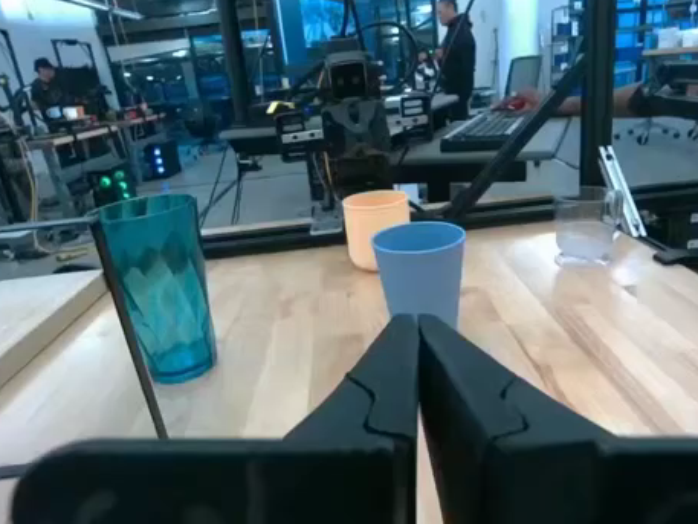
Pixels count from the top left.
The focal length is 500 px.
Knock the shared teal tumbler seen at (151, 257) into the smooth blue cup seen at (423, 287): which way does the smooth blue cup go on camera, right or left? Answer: Right
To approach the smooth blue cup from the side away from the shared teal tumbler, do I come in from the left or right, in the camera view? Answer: Right
